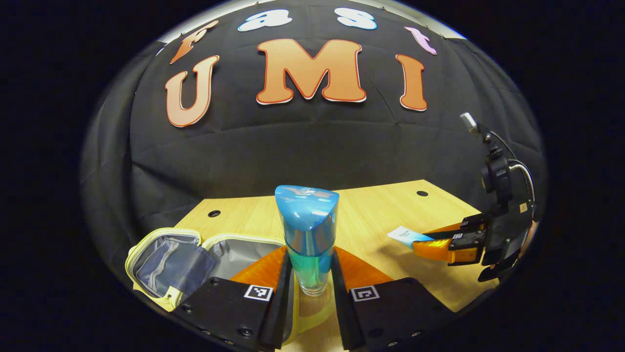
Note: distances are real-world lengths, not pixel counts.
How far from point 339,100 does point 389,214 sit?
0.499 metres

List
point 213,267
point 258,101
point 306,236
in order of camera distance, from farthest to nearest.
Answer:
1. point 258,101
2. point 213,267
3. point 306,236

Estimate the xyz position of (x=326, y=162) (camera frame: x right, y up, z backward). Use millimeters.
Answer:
(56, 74, -633)

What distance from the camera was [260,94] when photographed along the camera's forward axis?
0.457m

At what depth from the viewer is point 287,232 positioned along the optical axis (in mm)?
92

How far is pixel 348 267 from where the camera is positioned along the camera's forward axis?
0.323 ft

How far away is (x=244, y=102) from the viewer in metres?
0.466

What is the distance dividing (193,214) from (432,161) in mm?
1249

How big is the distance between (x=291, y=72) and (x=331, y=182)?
0.537 m

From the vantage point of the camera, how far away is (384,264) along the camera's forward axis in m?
0.291

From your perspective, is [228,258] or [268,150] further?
[268,150]

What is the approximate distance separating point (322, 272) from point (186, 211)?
35.46 inches

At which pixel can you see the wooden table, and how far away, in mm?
(381, 205), 559 mm

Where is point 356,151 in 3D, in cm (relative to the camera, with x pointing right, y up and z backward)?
(18.3, 12.6, -62.2)

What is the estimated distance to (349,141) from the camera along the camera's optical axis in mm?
594

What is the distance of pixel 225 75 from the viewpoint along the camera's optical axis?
1.281 ft

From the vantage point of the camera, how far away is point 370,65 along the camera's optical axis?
16.66 inches

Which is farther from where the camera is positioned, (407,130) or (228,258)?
(407,130)

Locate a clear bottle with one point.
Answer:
(307, 234)
